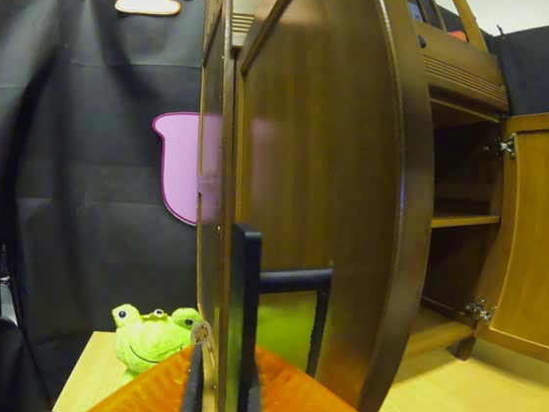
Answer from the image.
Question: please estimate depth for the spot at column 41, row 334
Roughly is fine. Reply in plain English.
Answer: The spot at column 41, row 334 sits about 0.49 meters away.

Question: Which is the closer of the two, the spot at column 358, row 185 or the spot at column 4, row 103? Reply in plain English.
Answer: It's the spot at column 358, row 185.

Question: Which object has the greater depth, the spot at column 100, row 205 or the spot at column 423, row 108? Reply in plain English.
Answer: The spot at column 100, row 205 is the farther one.

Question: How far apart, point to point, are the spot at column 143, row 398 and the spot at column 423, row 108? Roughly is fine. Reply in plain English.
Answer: Estimated: 0.15 meters.

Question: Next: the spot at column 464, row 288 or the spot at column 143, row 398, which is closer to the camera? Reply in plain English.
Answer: The spot at column 143, row 398.

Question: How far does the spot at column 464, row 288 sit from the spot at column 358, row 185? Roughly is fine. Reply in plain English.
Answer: Approximately 0.67 meters.

